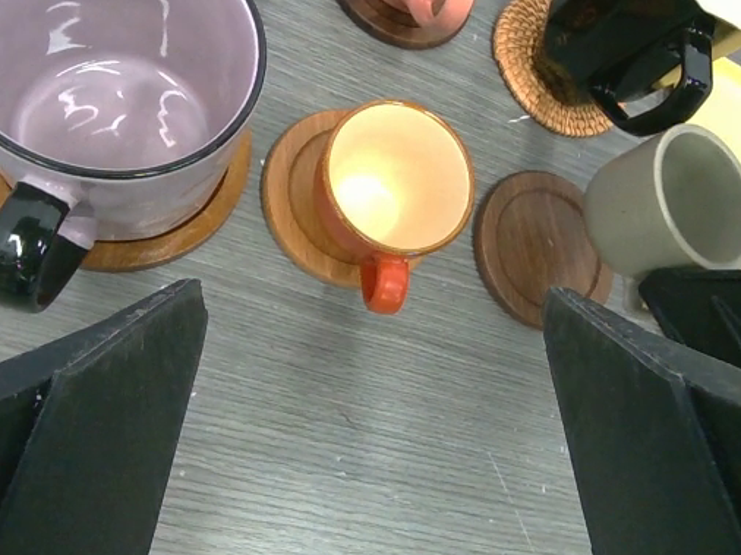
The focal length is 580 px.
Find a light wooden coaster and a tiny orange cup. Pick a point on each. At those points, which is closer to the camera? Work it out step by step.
Light wooden coaster: at (295, 155), depth ≈ 27.0 cm
Tiny orange cup: at (396, 177), depth ≈ 22.6 cm
Compare the depths: 22.6 < 27.0
Closer: tiny orange cup
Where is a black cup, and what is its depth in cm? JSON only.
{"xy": [630, 24], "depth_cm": 26.7}
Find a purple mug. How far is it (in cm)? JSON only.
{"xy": [95, 49], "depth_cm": 21.9}
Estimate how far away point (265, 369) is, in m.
0.25
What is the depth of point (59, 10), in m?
0.19
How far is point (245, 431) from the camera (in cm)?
23.7
